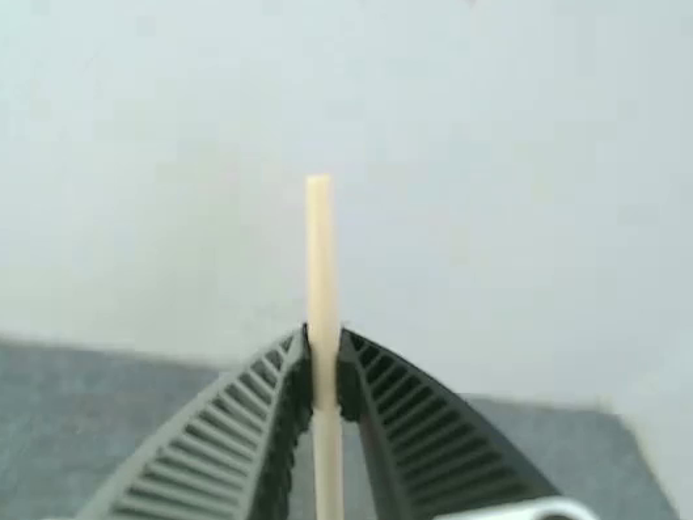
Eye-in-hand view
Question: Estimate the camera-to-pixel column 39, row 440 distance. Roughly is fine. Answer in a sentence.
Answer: The range from the camera to pixel column 39, row 440 is 39 cm.

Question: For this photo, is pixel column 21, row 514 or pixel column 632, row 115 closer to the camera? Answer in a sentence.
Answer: In the comparison between pixel column 21, row 514 and pixel column 632, row 115, the closer to the camera is pixel column 21, row 514.

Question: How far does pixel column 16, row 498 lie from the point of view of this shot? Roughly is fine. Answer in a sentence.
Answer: From where the picture was taken, pixel column 16, row 498 is about 36 cm away.

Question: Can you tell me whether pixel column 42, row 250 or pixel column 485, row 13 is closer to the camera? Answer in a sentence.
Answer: In this photo, of pixel column 42, row 250 and pixel column 485, row 13, the one closer to the camera is pixel column 485, row 13.

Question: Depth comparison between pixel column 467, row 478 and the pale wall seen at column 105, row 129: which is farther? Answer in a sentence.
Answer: Comparing pixel column 467, row 478 with the pale wall seen at column 105, row 129, the object at greater depth is the pale wall seen at column 105, row 129.

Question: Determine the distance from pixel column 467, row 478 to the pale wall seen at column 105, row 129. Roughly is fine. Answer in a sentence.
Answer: The pale wall seen at column 105, row 129 lies at a distance from pixel column 467, row 478 of about 33 cm.

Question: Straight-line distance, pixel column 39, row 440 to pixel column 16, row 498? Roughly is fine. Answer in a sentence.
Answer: distance from pixel column 39, row 440 to pixel column 16, row 498 is roughly 4 cm

